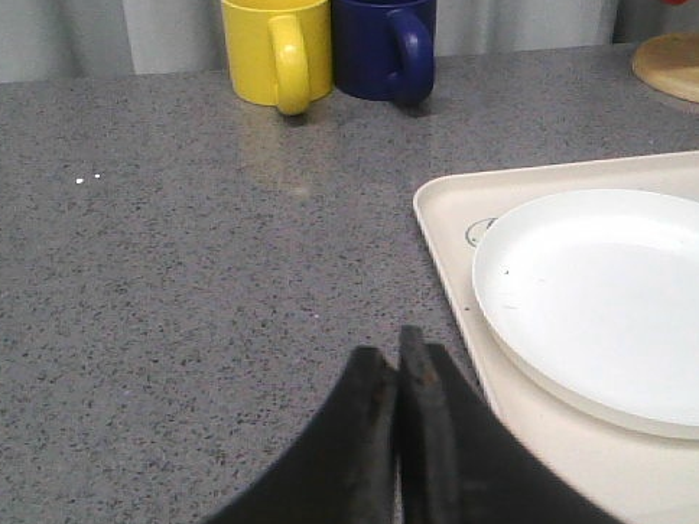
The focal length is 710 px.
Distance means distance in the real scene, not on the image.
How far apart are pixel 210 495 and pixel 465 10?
515 mm

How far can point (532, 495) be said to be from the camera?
0.233 ft

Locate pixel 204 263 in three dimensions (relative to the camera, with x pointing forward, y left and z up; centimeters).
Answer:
(42.1, 8.4, -0.1)

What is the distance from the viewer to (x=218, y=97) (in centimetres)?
60.6

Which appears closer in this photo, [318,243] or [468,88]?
[318,243]

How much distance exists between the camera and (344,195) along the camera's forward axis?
47.6cm

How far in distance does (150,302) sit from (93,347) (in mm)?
39

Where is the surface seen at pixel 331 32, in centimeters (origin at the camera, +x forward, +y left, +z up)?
(58.0, 1.5, 18.9)

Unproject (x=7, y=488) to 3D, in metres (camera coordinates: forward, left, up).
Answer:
(0.306, 0.139, -0.092)

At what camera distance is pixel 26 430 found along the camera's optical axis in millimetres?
329

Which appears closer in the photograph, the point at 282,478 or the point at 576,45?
the point at 282,478

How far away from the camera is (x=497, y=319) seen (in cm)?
36.7

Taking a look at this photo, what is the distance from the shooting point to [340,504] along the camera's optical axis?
7.0 centimetres

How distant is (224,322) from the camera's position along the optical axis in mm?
379

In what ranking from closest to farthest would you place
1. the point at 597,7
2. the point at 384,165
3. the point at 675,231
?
the point at 675,231 < the point at 384,165 < the point at 597,7

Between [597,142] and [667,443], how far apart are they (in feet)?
0.92

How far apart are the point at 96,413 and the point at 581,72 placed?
0.50 meters

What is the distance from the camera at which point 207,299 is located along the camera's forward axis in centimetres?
39.5

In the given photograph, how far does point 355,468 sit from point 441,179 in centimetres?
39.9

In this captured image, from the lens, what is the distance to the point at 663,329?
358 mm

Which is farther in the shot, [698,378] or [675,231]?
[675,231]

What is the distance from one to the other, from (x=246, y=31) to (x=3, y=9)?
0.22m

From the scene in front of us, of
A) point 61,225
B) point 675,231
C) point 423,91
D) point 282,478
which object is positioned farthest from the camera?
point 423,91
